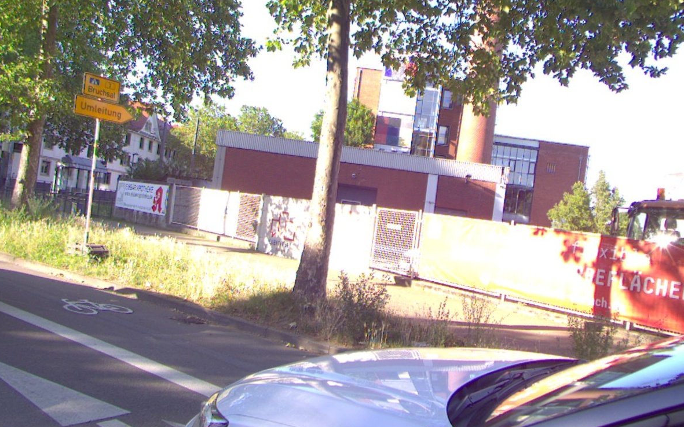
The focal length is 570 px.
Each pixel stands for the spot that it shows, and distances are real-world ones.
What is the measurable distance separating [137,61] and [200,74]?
2.23 m

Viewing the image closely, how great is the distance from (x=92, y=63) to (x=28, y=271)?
46.5 metres

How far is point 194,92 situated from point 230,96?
3.16 metres

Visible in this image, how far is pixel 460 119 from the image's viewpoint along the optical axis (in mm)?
55695

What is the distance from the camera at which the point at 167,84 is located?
21094 millimetres

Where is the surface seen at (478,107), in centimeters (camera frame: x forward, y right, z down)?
(1032, 249, -185)

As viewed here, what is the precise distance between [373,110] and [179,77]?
44759 millimetres

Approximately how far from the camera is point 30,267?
10268mm

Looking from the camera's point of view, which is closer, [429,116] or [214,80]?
[214,80]

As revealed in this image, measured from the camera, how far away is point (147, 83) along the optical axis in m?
19.9

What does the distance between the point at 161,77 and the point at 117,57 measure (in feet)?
6.80

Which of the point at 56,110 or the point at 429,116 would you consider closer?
the point at 56,110

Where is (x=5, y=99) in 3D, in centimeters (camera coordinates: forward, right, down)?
(1493, -860, -282)

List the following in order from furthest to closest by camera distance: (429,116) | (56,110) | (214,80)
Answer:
(429,116) → (214,80) → (56,110)

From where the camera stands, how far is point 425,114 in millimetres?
62869

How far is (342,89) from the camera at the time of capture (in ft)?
26.6

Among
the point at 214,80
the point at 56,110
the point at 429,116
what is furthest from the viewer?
the point at 429,116

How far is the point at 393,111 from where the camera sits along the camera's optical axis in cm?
5441

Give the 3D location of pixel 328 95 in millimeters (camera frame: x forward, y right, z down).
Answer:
(8121, -193, -1613)

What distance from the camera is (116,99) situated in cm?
1133

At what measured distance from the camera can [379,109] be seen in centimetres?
5448

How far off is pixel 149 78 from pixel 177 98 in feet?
9.19
